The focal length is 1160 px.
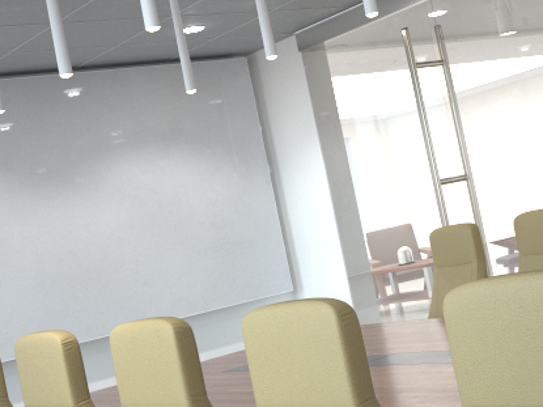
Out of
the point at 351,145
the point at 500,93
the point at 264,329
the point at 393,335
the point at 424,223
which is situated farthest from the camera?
the point at 351,145

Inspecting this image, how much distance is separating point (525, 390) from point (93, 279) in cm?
892

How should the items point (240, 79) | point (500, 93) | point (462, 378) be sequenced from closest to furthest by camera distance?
point (462, 378), point (500, 93), point (240, 79)

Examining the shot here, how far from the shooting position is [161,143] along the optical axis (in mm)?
11459

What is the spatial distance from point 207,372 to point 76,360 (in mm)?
2591

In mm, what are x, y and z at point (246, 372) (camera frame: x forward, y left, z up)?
(6216, 127, -891)

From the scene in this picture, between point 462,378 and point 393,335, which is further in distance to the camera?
point 393,335

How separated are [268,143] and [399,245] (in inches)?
87.9

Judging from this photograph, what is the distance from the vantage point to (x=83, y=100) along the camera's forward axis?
436 inches

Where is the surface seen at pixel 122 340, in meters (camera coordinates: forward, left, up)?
(3.67, 0.46, -0.42)

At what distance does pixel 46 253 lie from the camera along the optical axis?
10688 millimetres

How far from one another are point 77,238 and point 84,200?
359mm

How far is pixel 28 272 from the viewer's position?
10573 mm

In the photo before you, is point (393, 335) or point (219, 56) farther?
point (219, 56)

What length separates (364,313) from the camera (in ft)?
37.1

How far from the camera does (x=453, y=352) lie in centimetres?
240

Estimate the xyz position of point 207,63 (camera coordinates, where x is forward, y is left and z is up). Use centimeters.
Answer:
(1186, 64, 142)

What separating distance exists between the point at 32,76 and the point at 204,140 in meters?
1.83

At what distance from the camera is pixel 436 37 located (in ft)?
32.4

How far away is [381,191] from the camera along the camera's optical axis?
10.8 metres

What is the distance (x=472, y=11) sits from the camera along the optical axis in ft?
31.0

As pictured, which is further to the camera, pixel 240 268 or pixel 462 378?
pixel 240 268

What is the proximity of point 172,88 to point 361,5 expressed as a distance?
2.17 m
